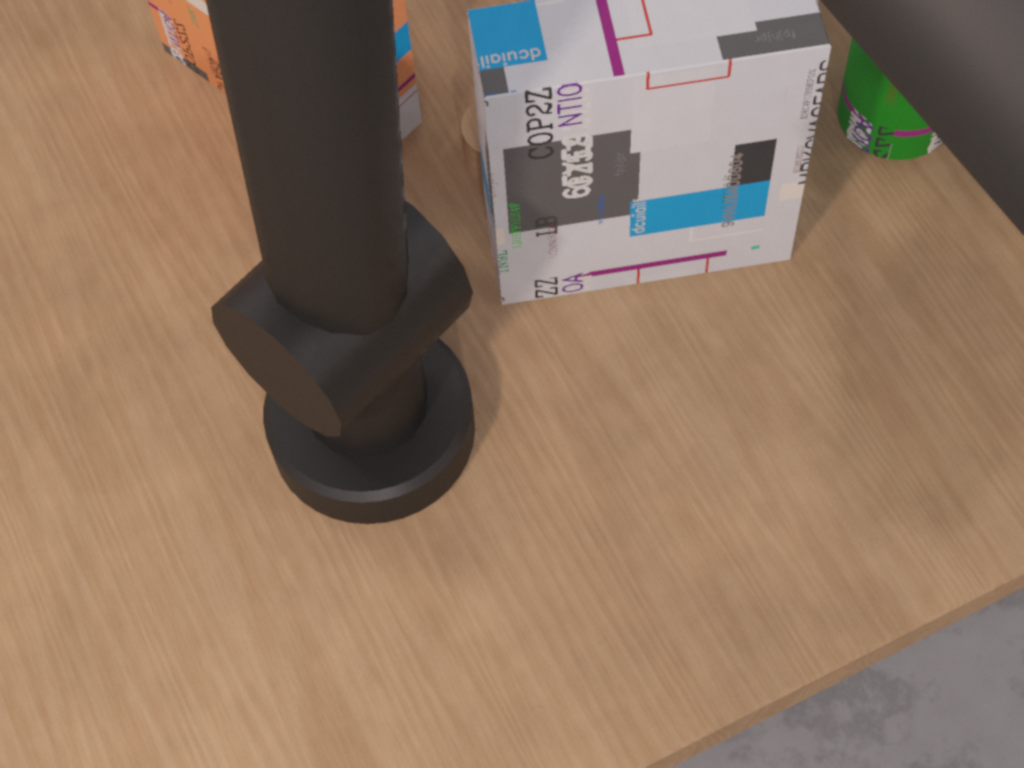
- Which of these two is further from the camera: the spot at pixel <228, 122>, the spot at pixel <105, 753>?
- The spot at pixel <228, 122>
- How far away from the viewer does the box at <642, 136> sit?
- 81.9 centimetres
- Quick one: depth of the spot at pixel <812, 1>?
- 79.4 centimetres
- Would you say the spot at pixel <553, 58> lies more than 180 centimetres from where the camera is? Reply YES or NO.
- NO
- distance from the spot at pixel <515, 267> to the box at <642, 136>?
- 11.9 centimetres
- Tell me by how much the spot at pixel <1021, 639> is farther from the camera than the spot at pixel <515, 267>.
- 67.4 centimetres
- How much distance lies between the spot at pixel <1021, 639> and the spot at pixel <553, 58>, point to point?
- 99.2 centimetres
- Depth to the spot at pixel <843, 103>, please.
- 96.1 centimetres
